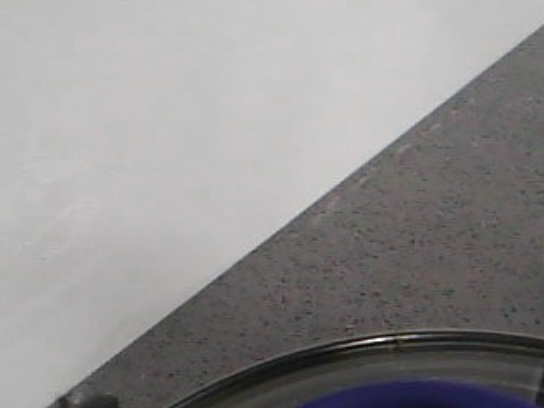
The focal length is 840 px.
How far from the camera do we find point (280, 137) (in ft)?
1.522

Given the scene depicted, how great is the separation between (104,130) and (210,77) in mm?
63

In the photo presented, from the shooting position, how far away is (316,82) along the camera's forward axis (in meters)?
0.471

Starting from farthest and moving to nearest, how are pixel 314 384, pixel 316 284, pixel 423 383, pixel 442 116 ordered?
pixel 442 116 > pixel 316 284 > pixel 314 384 > pixel 423 383

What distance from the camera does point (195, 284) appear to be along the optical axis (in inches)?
17.64

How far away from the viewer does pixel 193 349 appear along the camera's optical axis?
0.413 meters

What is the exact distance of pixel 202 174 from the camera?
0.427 meters

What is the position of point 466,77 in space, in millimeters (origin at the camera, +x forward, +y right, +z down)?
(596, 140, -91)

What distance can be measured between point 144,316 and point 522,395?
29.6 centimetres

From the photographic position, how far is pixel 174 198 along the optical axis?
0.419m

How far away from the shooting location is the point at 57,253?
0.378 meters

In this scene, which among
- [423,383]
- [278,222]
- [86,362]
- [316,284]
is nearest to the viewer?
[423,383]

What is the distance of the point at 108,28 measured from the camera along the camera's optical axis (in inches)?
14.17

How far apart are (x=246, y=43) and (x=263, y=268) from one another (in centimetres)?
12.0

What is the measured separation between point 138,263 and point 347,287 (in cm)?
10.5

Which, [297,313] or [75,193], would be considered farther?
[297,313]

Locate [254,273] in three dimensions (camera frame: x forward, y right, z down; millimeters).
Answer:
(455, -9, 38)

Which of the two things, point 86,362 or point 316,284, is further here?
point 316,284

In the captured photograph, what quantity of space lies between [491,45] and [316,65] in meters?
0.203

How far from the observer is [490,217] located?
46.7 centimetres

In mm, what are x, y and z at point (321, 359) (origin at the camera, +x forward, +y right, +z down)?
(184, 11, 34)

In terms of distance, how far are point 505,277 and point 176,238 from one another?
0.555 feet

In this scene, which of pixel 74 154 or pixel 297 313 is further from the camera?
pixel 297 313
